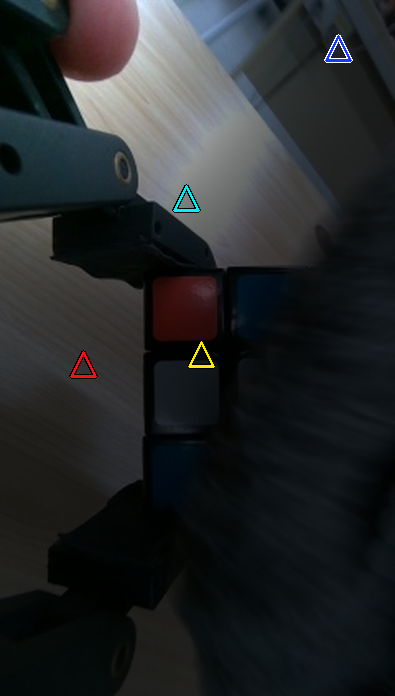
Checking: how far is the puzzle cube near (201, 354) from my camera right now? Approximately 87 mm
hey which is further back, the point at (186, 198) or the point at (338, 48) The point at (338, 48)
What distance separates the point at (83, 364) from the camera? Approximately 176 mm
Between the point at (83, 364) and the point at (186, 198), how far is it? Approximately 168 mm
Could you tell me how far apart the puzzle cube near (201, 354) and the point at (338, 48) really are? Approximately 1575 mm
